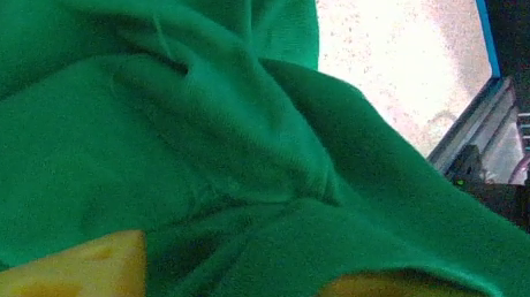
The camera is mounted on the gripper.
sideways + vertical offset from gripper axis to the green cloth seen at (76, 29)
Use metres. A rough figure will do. 0.05 metres left; 0.02 metres up
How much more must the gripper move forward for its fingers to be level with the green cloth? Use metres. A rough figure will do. 0.09 metres
